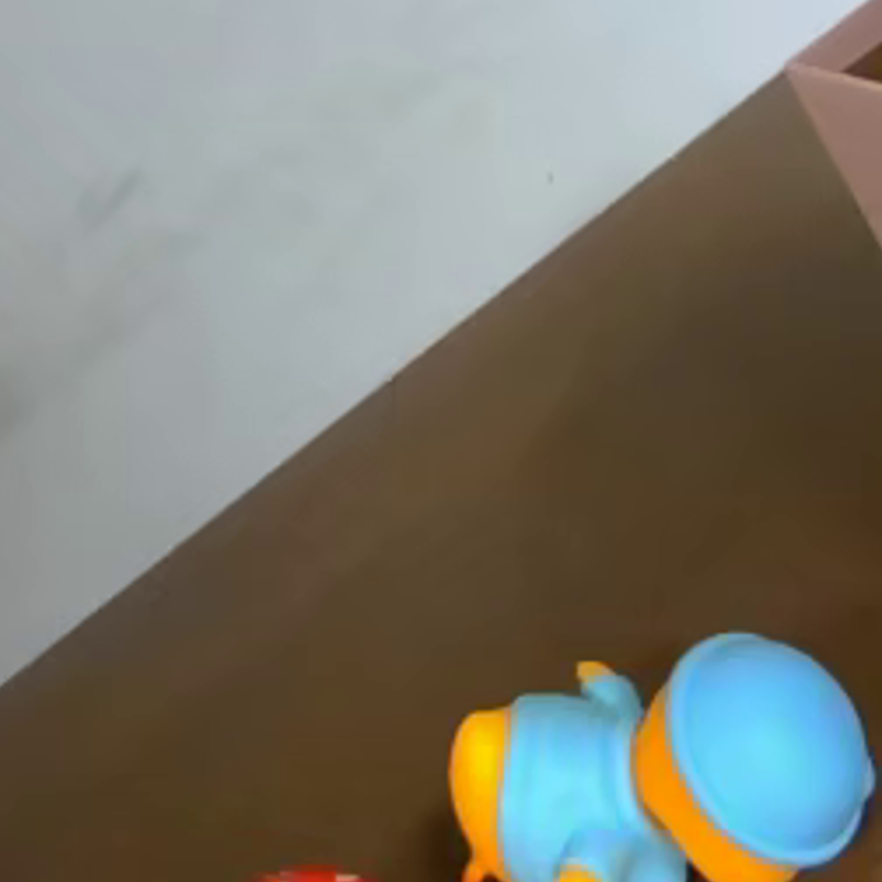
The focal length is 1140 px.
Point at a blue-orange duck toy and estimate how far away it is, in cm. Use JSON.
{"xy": [614, 796], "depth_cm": 27.6}
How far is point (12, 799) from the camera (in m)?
0.559
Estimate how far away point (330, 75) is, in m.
0.571
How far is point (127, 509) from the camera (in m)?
0.646
